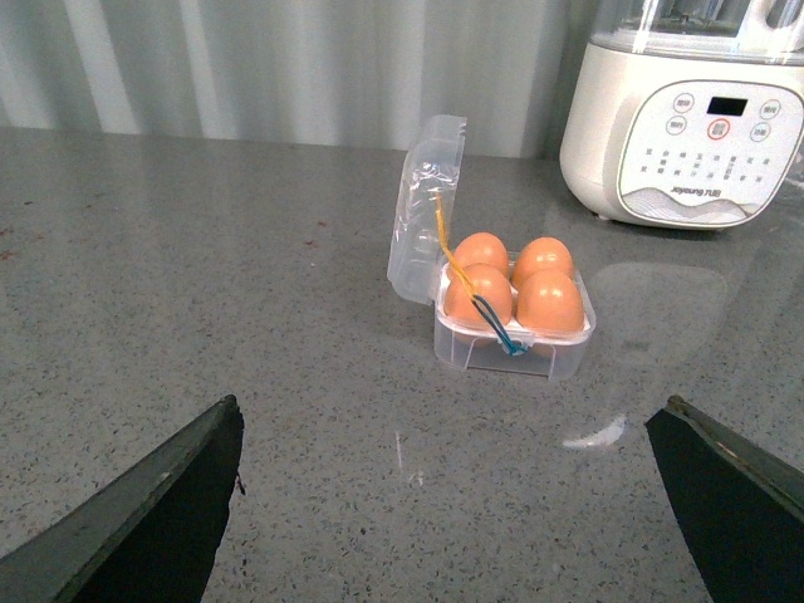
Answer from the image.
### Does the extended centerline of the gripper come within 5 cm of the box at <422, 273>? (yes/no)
no

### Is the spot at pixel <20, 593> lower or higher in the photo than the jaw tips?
The spot at pixel <20, 593> is lower in the photo.

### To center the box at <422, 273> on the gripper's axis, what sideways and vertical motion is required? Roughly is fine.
To center the box at <422, 273> on the tool axis, the gripper moves 1 cm to the right and 7 cm down.

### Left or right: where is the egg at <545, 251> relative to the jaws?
Easy: right.

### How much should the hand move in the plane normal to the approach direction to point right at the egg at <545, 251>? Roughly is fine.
Move the gripper 9 cm to the right and 7 cm down.

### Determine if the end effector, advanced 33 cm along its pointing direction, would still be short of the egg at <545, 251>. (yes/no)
no

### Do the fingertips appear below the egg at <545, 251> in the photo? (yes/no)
Yes.

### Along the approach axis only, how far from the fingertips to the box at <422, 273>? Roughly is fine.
That'd be 21 cm.

